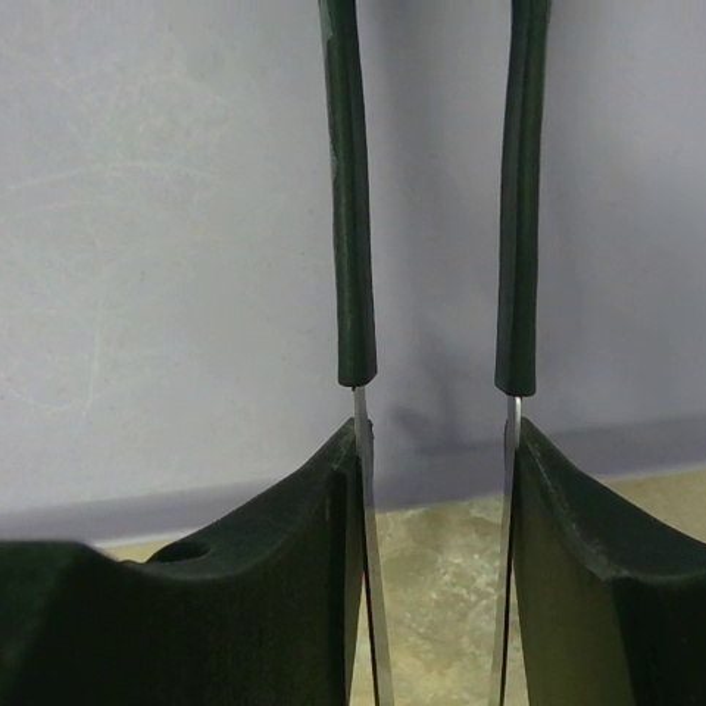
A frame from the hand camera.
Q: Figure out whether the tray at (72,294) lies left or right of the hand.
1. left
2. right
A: 1.
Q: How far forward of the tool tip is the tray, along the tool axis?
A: 1 inch
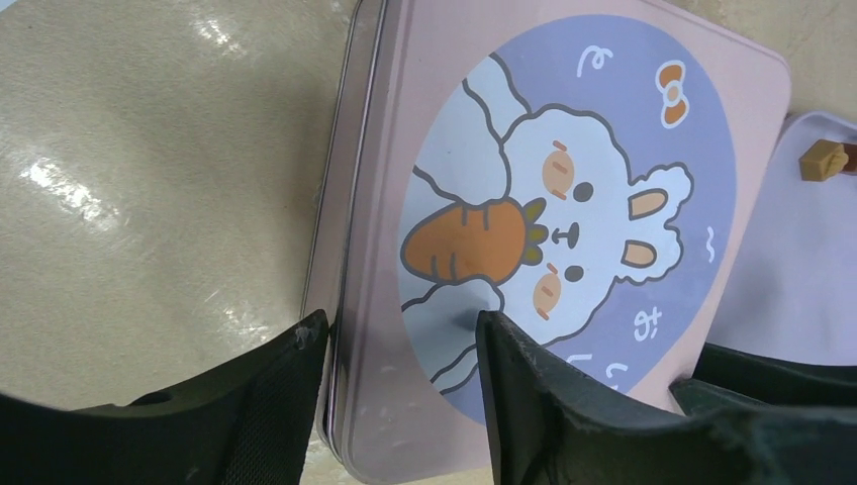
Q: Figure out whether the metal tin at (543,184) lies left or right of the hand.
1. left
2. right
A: 2.
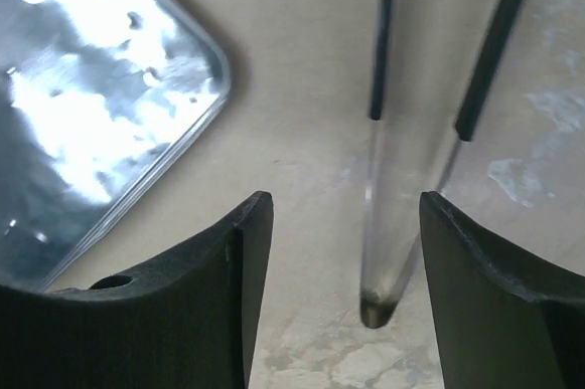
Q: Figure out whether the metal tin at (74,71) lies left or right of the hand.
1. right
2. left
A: 2.
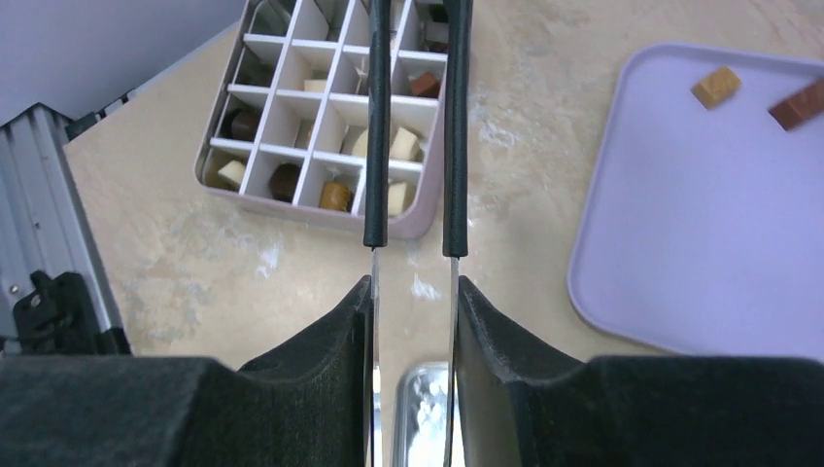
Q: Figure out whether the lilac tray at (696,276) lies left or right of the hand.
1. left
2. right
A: 2.
